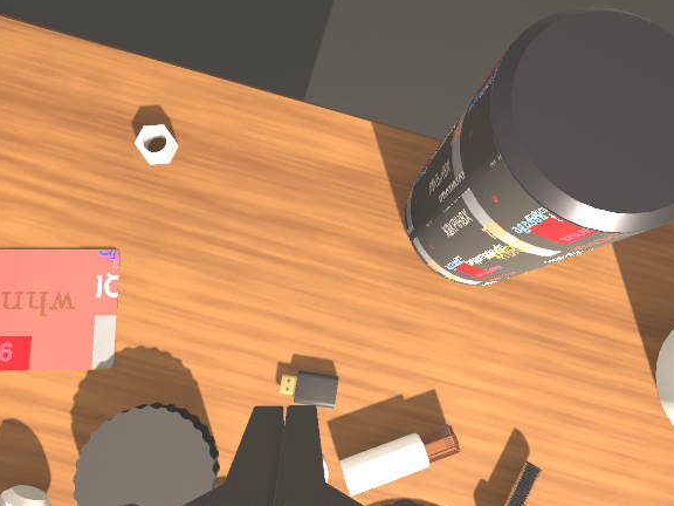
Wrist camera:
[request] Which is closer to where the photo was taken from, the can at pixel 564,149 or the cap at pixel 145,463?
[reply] can
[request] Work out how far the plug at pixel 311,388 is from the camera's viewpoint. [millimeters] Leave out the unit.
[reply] 238
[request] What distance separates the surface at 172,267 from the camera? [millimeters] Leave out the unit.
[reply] 248
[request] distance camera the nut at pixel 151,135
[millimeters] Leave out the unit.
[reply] 254
